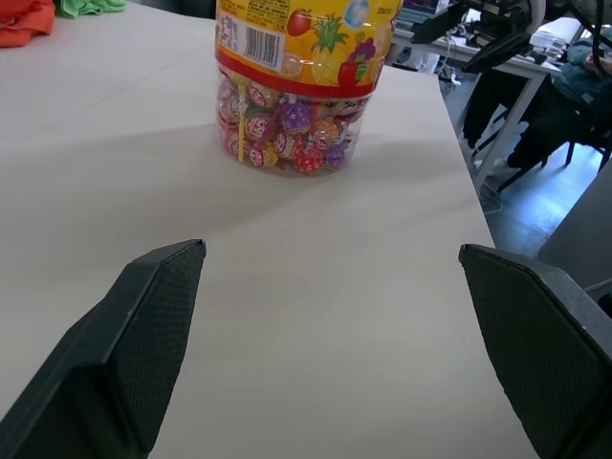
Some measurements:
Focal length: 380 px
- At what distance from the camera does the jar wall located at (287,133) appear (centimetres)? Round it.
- 30 centimetres
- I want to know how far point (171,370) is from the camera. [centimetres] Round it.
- 8 centimetres
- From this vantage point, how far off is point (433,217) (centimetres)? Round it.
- 33 centimetres
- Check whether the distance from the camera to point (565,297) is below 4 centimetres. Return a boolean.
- false
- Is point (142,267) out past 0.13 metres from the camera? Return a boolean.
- false
